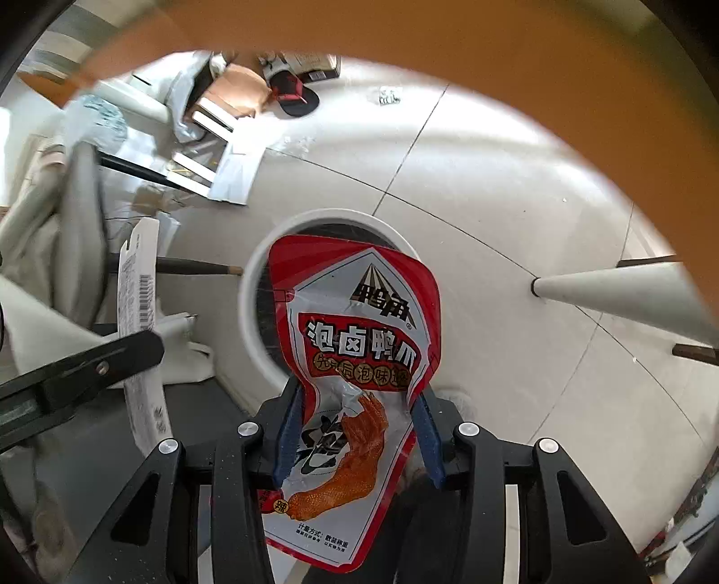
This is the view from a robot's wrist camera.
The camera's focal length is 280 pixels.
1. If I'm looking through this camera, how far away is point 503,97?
roughly 463 mm
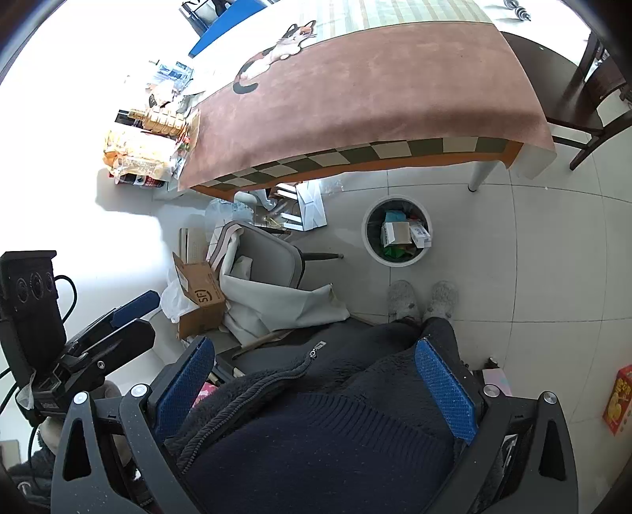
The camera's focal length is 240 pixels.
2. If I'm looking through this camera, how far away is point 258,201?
roughly 1212 mm
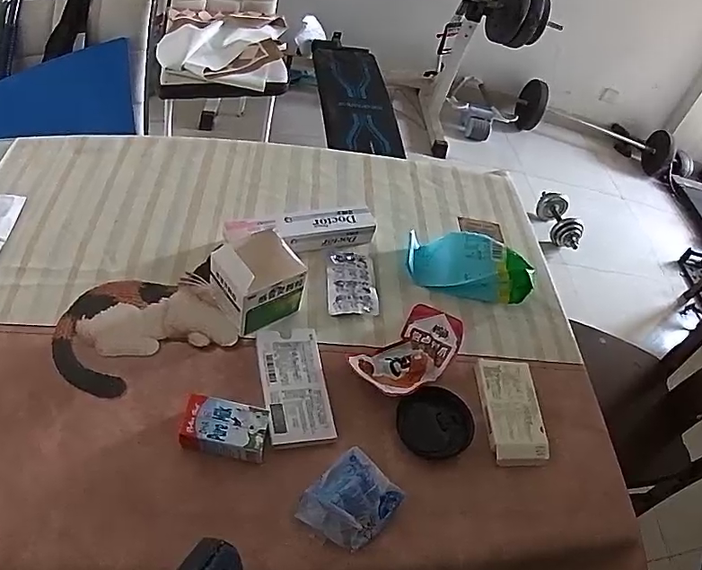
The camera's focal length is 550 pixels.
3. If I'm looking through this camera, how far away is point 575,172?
roughly 2498 mm
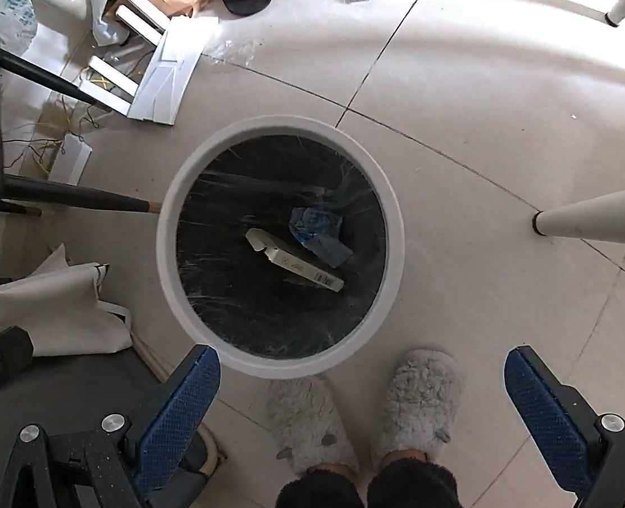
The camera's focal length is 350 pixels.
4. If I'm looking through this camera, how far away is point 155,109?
roughly 618 mm
